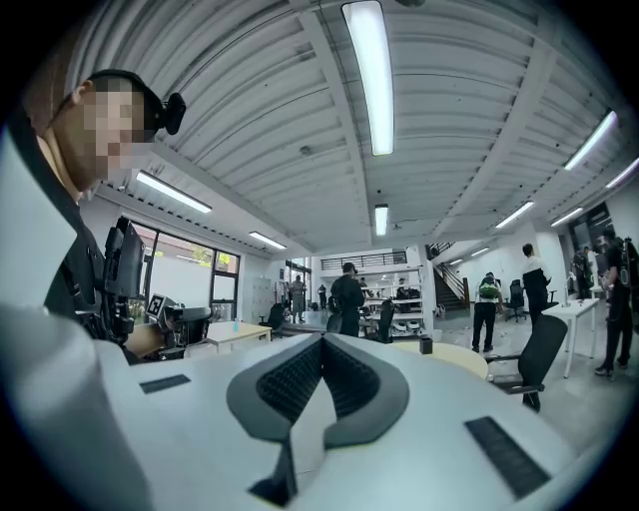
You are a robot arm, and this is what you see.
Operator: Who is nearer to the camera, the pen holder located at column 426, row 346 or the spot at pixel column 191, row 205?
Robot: pen holder located at column 426, row 346
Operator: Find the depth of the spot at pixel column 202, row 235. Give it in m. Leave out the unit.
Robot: 3.22
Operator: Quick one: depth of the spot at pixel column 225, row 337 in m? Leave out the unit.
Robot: 1.53
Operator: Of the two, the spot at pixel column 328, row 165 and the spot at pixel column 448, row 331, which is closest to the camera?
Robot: spot at pixel column 328, row 165
